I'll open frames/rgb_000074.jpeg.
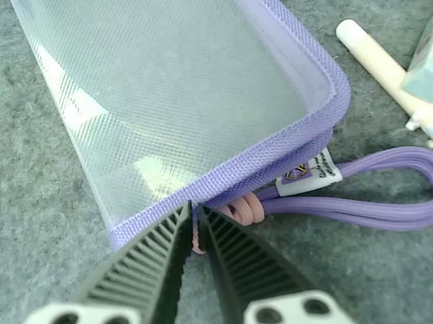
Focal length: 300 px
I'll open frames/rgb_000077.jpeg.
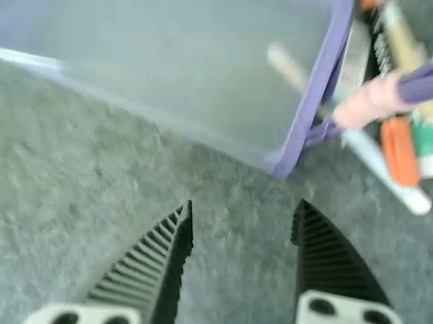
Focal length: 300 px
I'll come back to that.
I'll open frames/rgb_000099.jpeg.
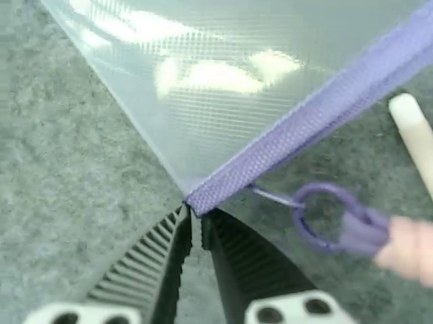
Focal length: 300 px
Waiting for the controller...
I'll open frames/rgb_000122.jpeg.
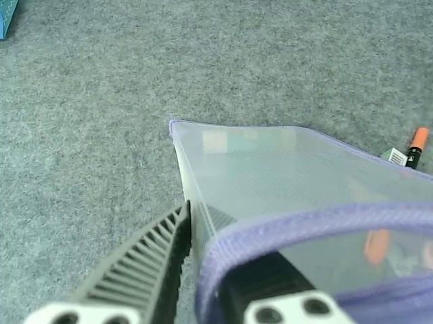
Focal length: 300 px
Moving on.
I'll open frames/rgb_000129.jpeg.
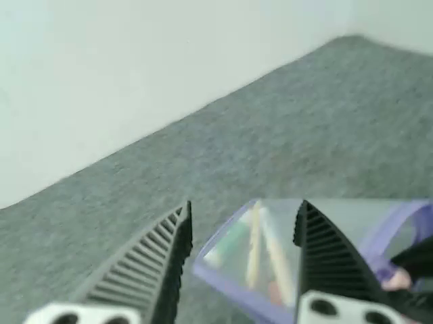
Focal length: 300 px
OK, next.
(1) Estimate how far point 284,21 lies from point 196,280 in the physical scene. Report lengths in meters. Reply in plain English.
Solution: Between point 196,280 and point 284,21, the distance is 0.538 meters.
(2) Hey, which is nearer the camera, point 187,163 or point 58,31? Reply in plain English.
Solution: Between point 187,163 and point 58,31, the one that comes first in depth is point 58,31.
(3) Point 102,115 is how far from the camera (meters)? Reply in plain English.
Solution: The distance between the lens and point 102,115 is 0.493 meters.
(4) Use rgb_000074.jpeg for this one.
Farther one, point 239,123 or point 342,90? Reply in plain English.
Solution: Ranking point 239,123 and point 342,90 by depth, the farther comes out as point 239,123.
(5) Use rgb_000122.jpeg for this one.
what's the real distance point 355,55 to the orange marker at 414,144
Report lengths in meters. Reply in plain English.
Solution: In the real scene, point 355,55 and the orange marker at 414,144 are separated by 0.111 meters, point to point.
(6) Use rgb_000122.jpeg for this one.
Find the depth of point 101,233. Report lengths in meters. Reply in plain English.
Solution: Along the camera's viewing axis, point 101,233 is 0.271 meters out.
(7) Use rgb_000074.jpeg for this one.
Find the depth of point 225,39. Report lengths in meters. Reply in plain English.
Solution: The camera depth at point 225,39 is 0.182 meters.
